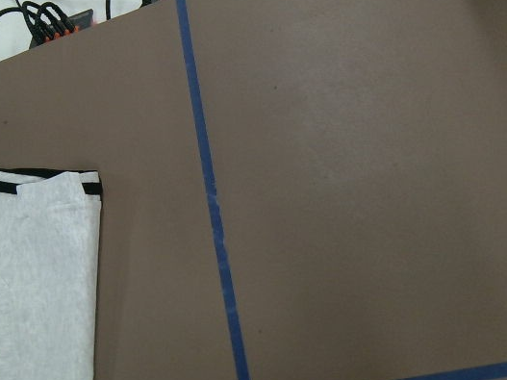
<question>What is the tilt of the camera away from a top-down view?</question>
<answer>21°.</answer>
